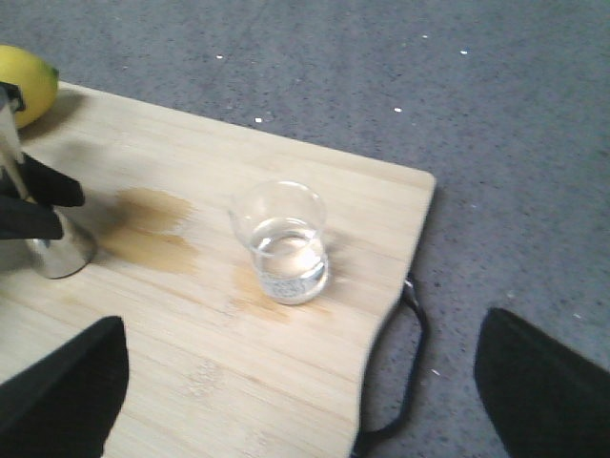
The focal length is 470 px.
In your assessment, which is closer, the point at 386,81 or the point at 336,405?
the point at 336,405

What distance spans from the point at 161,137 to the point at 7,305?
160 millimetres

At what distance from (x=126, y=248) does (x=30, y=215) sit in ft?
0.226

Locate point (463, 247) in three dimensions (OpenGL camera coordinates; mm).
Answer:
(104, -19, -314)

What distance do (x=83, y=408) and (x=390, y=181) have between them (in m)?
0.265

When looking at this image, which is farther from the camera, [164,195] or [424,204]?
[164,195]

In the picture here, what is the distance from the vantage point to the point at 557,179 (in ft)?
1.124

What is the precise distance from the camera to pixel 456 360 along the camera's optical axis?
270 millimetres

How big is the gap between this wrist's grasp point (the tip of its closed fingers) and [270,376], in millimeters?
148

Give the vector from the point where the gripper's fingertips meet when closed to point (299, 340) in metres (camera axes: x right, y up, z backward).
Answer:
(-0.006, -0.037, -0.148)

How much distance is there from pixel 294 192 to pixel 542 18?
0.359 metres

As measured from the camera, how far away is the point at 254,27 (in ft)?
1.611

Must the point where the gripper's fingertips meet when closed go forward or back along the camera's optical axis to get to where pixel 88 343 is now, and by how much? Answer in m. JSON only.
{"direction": "back", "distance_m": 0.021}

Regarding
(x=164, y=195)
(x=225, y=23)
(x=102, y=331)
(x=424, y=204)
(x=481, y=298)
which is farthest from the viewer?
(x=225, y=23)

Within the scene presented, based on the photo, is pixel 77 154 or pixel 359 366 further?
pixel 77 154

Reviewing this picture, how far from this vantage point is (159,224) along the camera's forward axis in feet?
1.061

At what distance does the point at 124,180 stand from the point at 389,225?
198 millimetres

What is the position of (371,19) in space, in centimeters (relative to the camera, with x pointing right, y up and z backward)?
(6.5, 20.5, -48.4)

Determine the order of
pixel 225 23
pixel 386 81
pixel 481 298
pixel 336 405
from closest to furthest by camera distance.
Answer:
pixel 336 405 < pixel 481 298 < pixel 386 81 < pixel 225 23

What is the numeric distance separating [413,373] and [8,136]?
0.247 m

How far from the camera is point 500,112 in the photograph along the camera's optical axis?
1.277ft

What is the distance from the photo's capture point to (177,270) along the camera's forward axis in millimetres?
300

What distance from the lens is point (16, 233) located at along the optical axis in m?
0.258

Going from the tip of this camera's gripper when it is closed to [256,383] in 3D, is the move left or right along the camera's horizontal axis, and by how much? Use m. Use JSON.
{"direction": "left", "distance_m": 0.029}

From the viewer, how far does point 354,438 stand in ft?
0.763

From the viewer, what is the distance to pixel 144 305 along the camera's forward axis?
0.286 meters

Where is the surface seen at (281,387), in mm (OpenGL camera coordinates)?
(-14, -90, -250)
